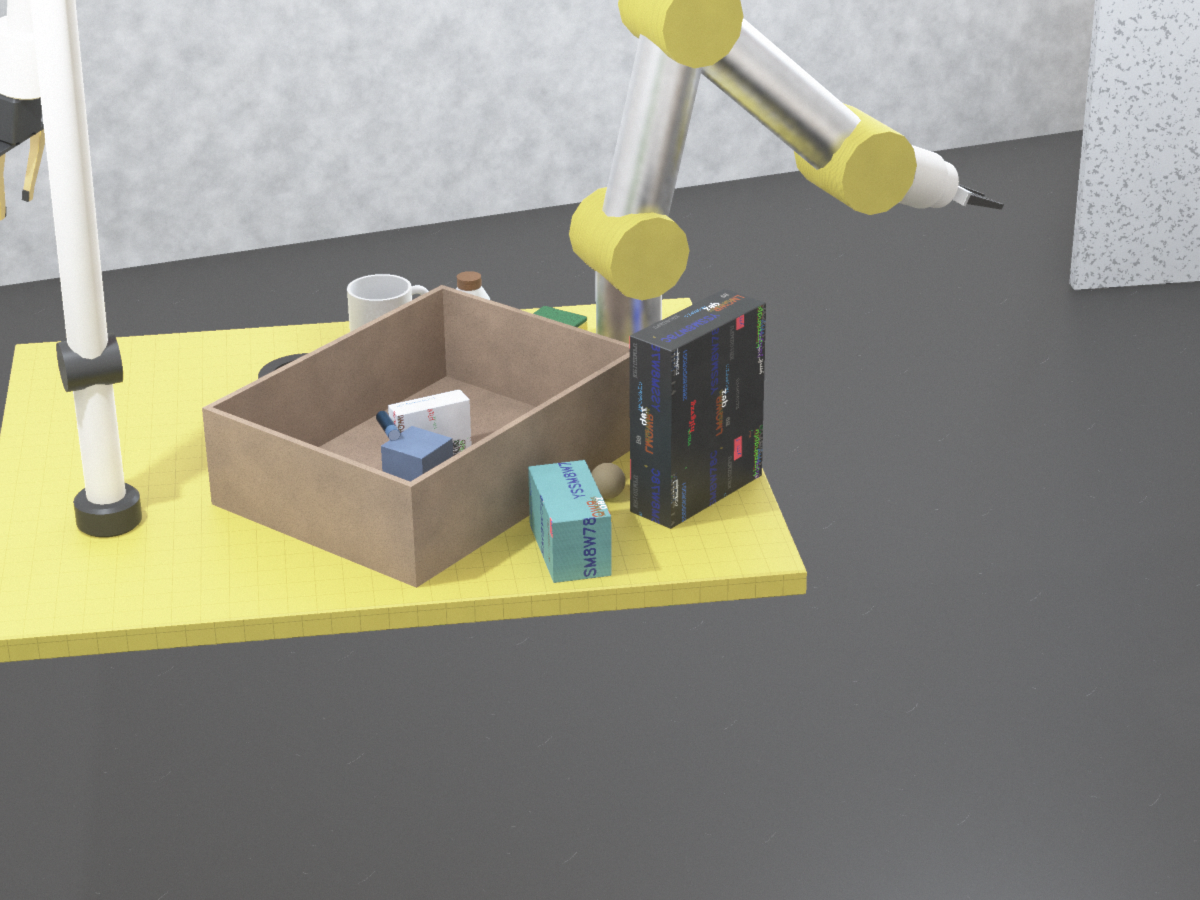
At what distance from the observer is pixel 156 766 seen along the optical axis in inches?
147.40

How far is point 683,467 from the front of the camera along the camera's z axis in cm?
255.5

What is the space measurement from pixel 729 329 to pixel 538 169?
323.2 centimetres

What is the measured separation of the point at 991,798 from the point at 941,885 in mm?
233

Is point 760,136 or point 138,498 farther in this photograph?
point 760,136

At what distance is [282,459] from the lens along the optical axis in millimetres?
2526

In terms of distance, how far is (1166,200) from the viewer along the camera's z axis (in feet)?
17.146

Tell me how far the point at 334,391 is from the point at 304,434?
63mm

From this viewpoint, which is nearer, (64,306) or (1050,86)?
(64,306)

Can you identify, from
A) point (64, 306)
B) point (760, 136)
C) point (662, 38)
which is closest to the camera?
point (64, 306)

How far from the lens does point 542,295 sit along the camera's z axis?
5.308 m

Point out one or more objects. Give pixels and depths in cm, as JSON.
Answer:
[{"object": "battery", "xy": [388, 425], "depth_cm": 263.7}, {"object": "ball", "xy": [609, 480], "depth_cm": 261.0}]

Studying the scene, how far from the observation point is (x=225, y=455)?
258.4 centimetres

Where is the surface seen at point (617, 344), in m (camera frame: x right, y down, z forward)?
(0.020, -0.120, 2.708)

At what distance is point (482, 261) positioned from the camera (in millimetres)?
5479

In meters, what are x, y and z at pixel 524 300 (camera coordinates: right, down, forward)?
(-0.168, -0.332, 5.286)

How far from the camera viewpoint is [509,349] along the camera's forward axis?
9.244 ft

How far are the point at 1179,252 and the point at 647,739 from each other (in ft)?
6.976
